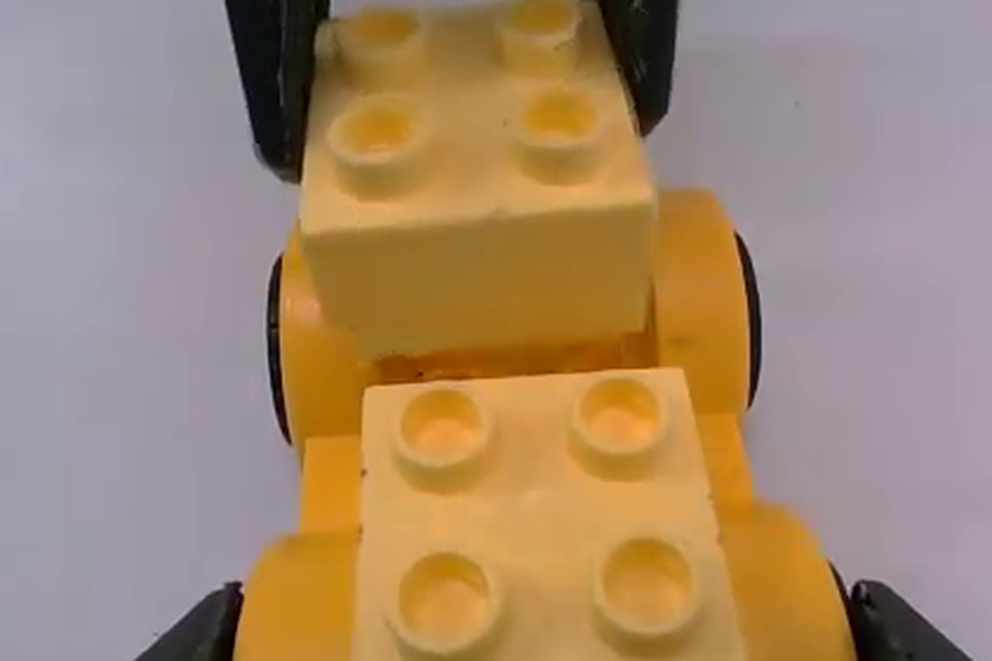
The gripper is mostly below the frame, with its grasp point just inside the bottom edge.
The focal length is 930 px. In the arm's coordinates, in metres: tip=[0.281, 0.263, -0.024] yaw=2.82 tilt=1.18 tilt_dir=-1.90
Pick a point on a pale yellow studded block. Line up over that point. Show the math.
Pale yellow studded block: at (541, 553)
Spot straight below the gripper: (555, 643)
Gap right in the image ≈ -0.002 m
Gap up in the image ≈ -0.001 m
Image right, in the arm's axes = (cos(yaw), sin(yaw)) = (cos(2.82), sin(2.82)) = (-0.949, 0.316)
Image up, in the arm's axes = (-sin(yaw), cos(yaw)) = (-0.316, -0.949)
Move = gap right × image right + gap up × image up = -0.002 × (-0.949, 0.316) + (-0.001) × (-0.316, -0.949) = (0.002, 0.000) m
Goal = tip + move = (0.281, 0.263) + (0.002, 0.000) = (0.283, 0.263) m
Distance to move = √(0.002² + 0.000²) = 0.002 m
Lined up already (within 0.02 m)? 0.002 < 0.02, so yes
